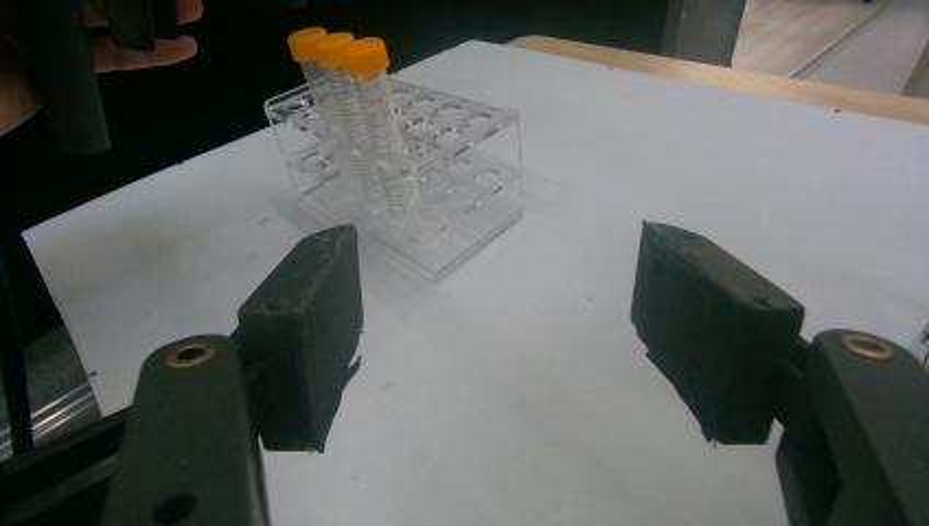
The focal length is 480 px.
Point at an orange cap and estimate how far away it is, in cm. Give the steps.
Location: (366, 51)
Edges: (344, 61), (386, 51)
Size in the image = √((386 - 344)² + (61 - 51)²) = 43 px
Actual size ≈ 2.0 cm
Distance from the camera = focal length × actual size / size in the image = 480 × 2.0 / 43 = 22.3 cm
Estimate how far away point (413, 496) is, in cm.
18.6
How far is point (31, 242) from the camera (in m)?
0.36
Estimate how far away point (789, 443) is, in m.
0.07
